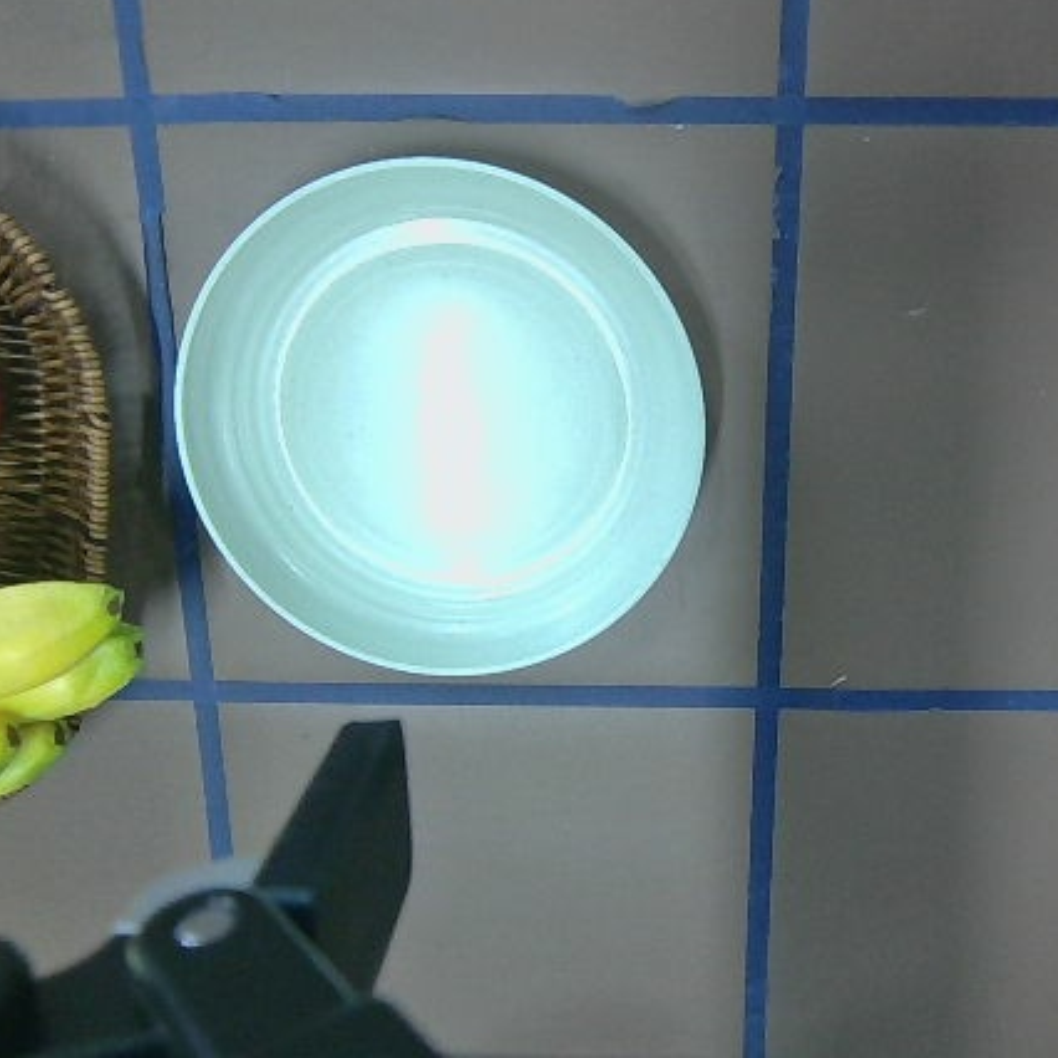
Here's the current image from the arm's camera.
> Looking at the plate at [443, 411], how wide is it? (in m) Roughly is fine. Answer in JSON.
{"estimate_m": 0.20}
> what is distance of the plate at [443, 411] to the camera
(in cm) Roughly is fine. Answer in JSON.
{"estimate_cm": 45}
